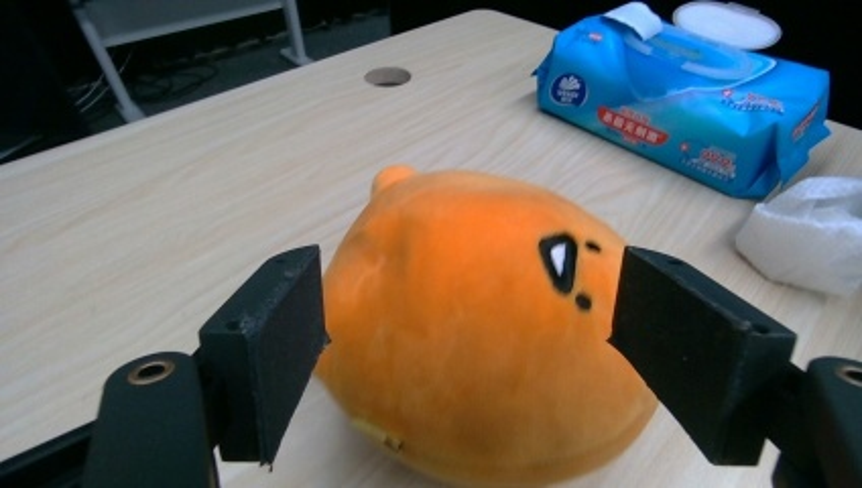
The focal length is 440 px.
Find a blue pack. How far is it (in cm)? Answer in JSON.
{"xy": [714, 106], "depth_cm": 31.2}
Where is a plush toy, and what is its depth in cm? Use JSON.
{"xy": [474, 371], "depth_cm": 11.8}
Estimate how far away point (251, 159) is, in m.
0.36
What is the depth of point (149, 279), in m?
0.27
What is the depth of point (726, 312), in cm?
7.1
